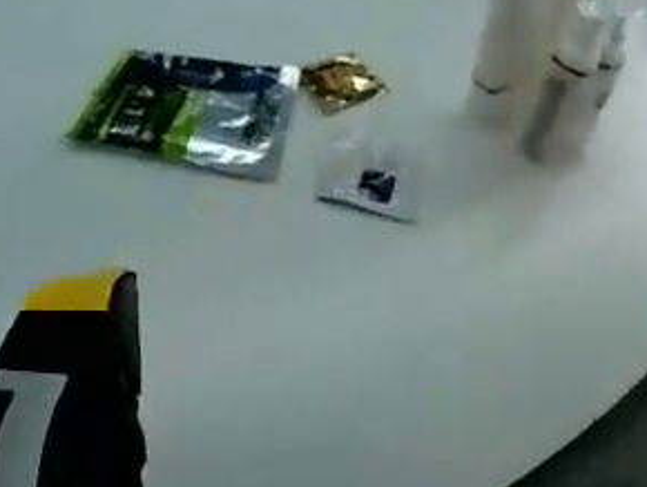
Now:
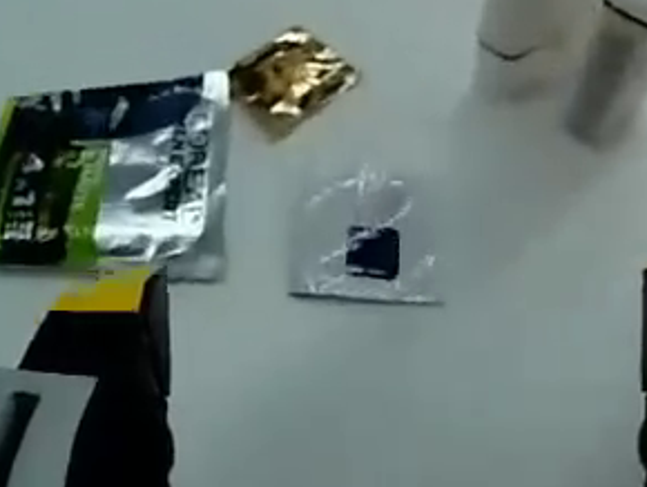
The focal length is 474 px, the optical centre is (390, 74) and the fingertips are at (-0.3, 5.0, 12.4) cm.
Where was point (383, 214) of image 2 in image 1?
[388, 168]
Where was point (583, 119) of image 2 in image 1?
[534, 135]
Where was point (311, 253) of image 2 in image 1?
[337, 179]
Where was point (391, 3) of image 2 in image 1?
[419, 51]
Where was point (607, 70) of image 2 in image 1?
[552, 104]
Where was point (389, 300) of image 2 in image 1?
[382, 213]
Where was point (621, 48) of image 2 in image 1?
[560, 88]
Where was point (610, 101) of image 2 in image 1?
[552, 124]
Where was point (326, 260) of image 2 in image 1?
[346, 184]
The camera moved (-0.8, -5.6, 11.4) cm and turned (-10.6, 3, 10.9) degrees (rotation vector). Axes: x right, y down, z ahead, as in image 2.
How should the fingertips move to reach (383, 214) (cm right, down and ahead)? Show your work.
Same point in image 1: (388, 168)
Lens distortion: small
With the camera's turn undone = (388, 168) rotated by (10.6, -3, -10.9) degrees = (373, 81)
Parallax in y = 81 − 214 = -133 px
Pixels from centre = 81 − 74 = 7 px
Depth = (focal length × move down − pixels from centre × move ahead) ÷ parallax = (474 × (-5.6) − 7 × 11.4) ÷ (-133) = (-2654.4 − 79.8) ÷ (-133) = -2734.2 ÷ (-133) = 20.6 cm
Right of the camera = (x − centre x) × depth ÷ focal length = (383 − 390) × 20.6 ÷ 474 = -0.3 cm
Down from the camera = (y − centre y) × depth ÷ focal length = (214 − 74) × 20.6 ÷ 474 = 6.1 cm
Offset = (right, down, depth) − fingertips = (-0.3, 6.1, 20.6) − (-0.3, 5.0, 12.4) = (0.0, 1.1, 8.2) cm
Is that point where the fingertips would close? no
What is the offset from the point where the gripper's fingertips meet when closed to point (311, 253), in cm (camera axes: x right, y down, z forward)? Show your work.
Same point in image 1: (337, 179)
Lens distortion: small
With the camera's turn undone = (337, 179) rotated by (10.6, -3, -10.9) degrees = (326, 101)
Parallax in y = 101 − 253 = -152 px
Pixels from centre = 101 − 74 = 27 px
Depth = (focal length × move down − pixels from centre × move ahead) ÷ parallax = (474 × (-5.6) − 27 × 11.4) ÷ (-152) = (-2654.4 − 307.8) ÷ (-152) = -2962.2 ÷ (-152) = 19.5 cm
Right of the camera ≈ -3.5 cm
Down from the camera ≈ 7.8 cm
Offset = (right, down, depth) − fingertips = (-3.5, 7.8, 19.5) − (-0.3, 5.0, 12.4) = (-3.2, 2.8, 7.1) cm
Is that point where the fingertips would close? no
